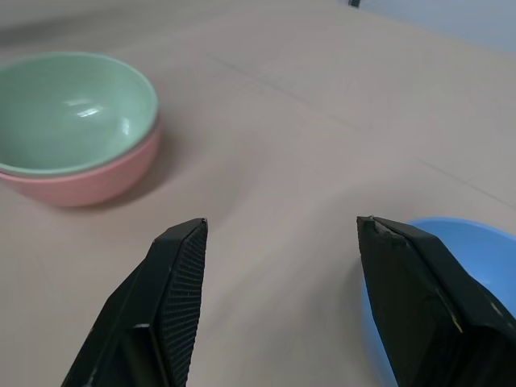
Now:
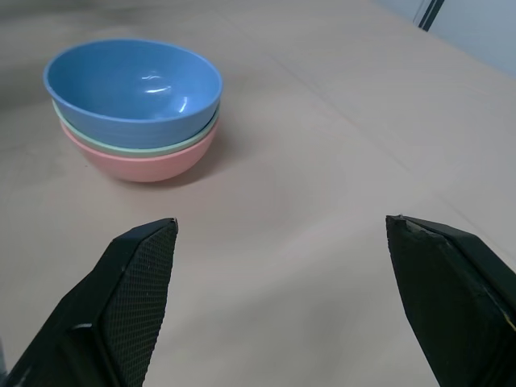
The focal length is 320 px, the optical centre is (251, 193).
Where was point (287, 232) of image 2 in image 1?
[254, 224]
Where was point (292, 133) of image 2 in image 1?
[240, 126]
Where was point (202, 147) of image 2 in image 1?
[144, 154]
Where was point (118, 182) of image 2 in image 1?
[62, 213]
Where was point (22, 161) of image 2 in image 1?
out of view
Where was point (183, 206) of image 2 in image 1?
[138, 222]
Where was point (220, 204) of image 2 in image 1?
[178, 211]
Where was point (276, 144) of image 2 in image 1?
[226, 140]
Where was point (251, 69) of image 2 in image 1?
[187, 75]
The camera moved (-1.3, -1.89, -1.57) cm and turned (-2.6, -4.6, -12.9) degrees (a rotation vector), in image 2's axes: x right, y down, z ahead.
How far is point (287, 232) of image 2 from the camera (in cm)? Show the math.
Same point in image 1: (254, 224)
Lens distortion: small
With the camera's turn undone = (254, 224) rotated by (2.6, 4.6, 12.9) degrees = (274, 212)
Parallax in y = 212 - 232 = -20 px
Pixels from centre = 212 - 193 = 19 px
Depth = (focal length * move down - pixels from centre * move ahead) / parallax = (320 * (-1.89) - 19 * (-1.57)) / (-20) = (-604.8 - (-29.83)) / (-20) = -574.97 / (-20) = 28.7 cm
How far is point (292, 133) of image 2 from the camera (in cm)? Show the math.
Same point in image 1: (240, 126)
Lens distortion: small
With the camera's turn undone = (240, 126) rotated by (2.6, 4.6, 12.9) degrees = (283, 113)
Parallax in y = 113 - 133 = -20 px
Pixels from centre = 113 - 193 = -80 px
Depth = (focal length * move down - pixels from centre * move ahead) / parallax = (320 * (-1.89) - (-80) * (-1.57)) / (-20) = (-604.8 - 125.6) / (-20) = -730.4 / (-20) = 36.5 cm
